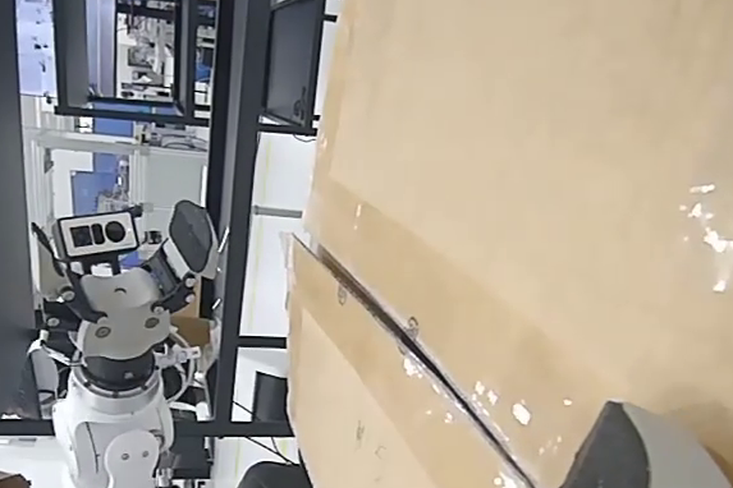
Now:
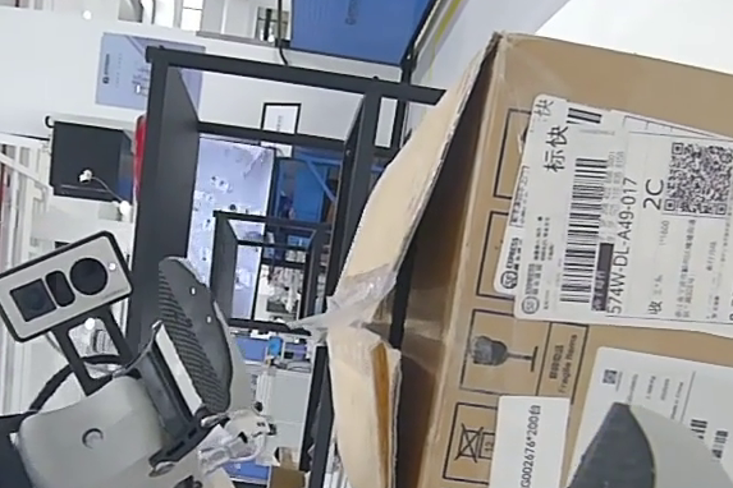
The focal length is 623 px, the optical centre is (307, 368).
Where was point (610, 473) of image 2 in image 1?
on the gripper
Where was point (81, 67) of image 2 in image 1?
out of view
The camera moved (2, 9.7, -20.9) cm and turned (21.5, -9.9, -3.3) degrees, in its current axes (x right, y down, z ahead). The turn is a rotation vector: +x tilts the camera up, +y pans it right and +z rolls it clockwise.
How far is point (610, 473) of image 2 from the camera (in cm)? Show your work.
In image 1: it moves with the camera, so can't triangulate
Depth ≈ 8.9 cm
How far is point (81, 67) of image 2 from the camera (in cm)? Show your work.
In image 1: out of view, so can't triangulate
Depth ≈ 333.3 cm
